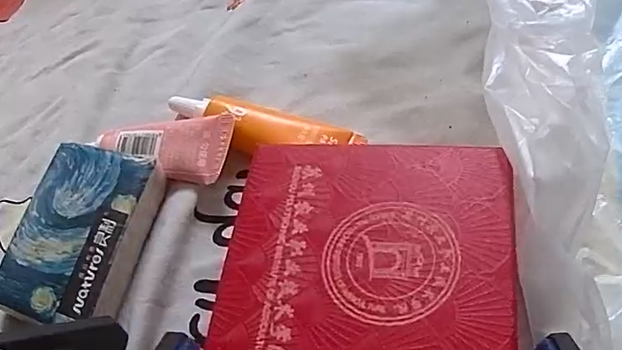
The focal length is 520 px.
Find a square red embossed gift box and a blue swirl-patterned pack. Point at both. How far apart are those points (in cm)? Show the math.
Square red embossed gift box: pixel (372, 278), depth ≈ 11.3 cm
Blue swirl-patterned pack: pixel (82, 232), depth ≈ 14.2 cm
Offset in the image plane ≈ 8.9 cm
Depth offset = 14.2 − 11.3 = 2.9 cm
Straight-line distance = √(offset in the image plane² + depth offset²) = √(8.9² + 2.9²) = 9.4 cm
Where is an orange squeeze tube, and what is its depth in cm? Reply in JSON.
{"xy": [280, 129], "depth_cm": 17.1}
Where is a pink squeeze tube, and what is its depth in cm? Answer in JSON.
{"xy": [187, 145], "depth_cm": 16.6}
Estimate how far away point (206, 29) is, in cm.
22.0
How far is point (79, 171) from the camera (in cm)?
15.6
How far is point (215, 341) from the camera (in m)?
0.110
